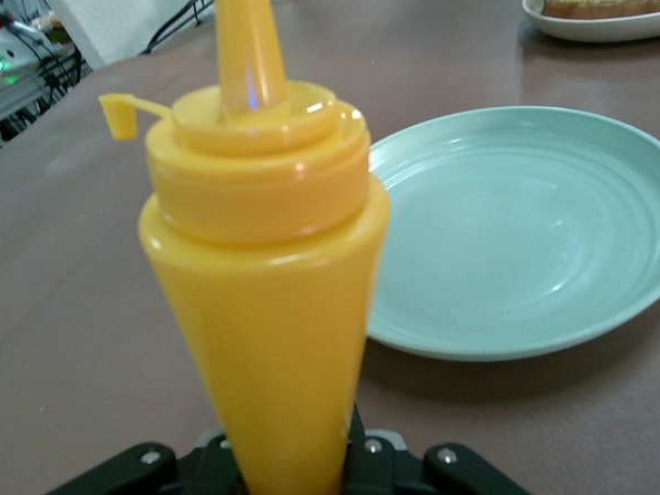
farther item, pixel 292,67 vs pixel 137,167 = pixel 292,67
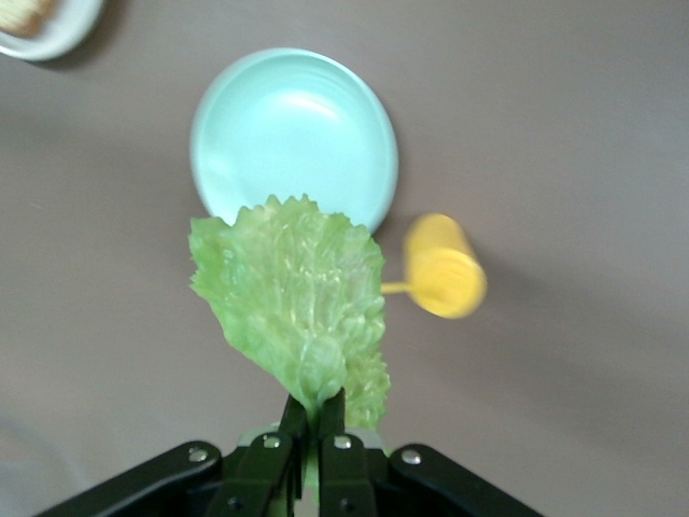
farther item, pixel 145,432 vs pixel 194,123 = pixel 145,432
